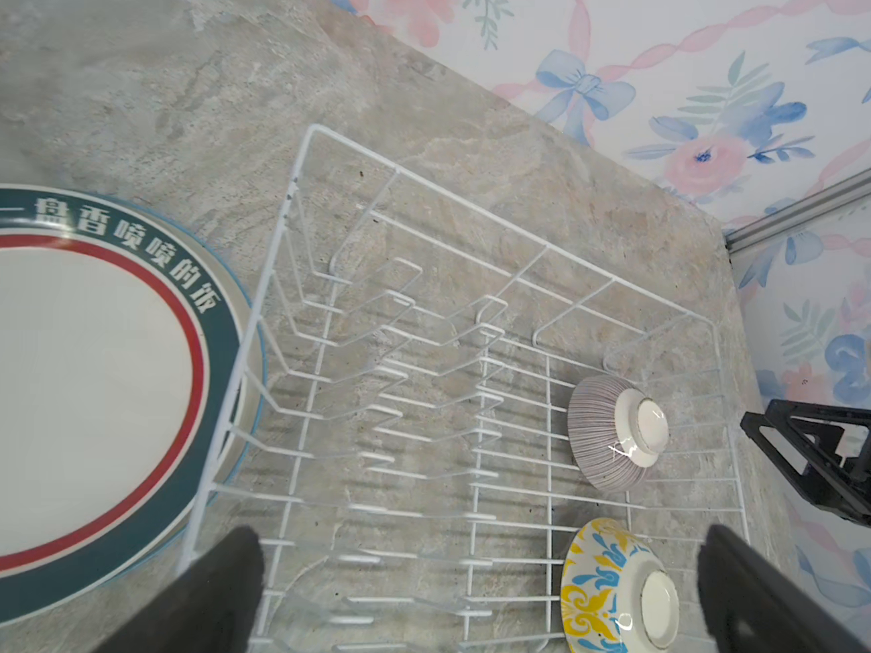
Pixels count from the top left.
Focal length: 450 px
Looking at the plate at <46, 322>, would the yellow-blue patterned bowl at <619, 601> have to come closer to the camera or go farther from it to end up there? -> closer
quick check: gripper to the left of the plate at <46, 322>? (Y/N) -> N.
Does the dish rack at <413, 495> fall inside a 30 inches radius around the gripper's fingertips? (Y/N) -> Y.
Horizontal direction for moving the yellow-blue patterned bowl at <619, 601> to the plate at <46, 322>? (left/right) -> left
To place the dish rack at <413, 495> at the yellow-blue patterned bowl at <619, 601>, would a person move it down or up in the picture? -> down
